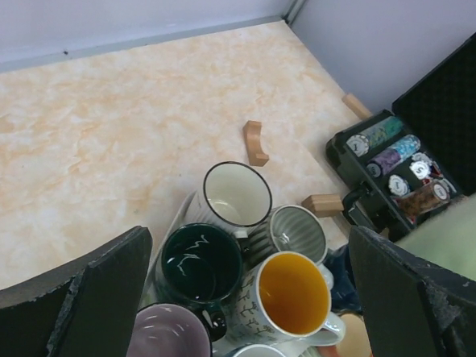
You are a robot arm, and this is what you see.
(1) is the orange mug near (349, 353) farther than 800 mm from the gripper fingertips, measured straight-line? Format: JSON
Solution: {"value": false}
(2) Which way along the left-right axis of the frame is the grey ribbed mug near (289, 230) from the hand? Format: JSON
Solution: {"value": "right"}
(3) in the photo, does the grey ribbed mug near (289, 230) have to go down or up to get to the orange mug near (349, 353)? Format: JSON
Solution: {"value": "down"}
